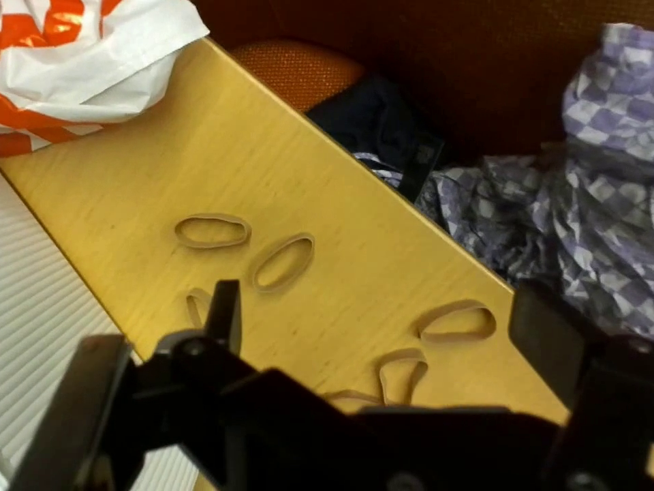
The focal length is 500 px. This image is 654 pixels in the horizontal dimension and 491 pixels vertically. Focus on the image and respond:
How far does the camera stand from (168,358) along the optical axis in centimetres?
11.3

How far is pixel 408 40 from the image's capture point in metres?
0.506

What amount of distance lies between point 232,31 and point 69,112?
13.45 inches

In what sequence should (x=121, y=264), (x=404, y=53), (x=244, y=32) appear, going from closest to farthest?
(x=121, y=264), (x=404, y=53), (x=244, y=32)

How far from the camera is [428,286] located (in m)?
0.357

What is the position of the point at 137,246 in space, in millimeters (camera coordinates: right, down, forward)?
(-143, 1, 367)

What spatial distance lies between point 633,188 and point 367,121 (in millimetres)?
309

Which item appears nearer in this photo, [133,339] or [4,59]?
[4,59]

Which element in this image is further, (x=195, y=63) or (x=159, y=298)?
(x=159, y=298)

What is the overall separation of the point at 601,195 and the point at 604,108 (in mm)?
58

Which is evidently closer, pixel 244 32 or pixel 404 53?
pixel 404 53

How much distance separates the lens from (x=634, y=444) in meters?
0.079

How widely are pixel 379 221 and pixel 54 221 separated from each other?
244mm

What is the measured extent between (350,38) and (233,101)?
0.932 feet

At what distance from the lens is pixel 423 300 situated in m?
0.360

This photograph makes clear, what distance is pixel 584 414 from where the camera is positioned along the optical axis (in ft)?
0.284

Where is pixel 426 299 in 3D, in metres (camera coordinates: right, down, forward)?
(0.070, 0.038, 0.360)

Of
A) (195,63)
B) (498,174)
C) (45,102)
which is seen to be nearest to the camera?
(45,102)

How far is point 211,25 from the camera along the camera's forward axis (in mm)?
538

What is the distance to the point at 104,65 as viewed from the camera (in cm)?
27.4

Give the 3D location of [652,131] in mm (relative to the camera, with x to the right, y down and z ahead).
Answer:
(198, -69, 321)

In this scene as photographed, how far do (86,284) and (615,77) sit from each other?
39.5 centimetres

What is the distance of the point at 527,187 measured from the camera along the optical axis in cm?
43.1
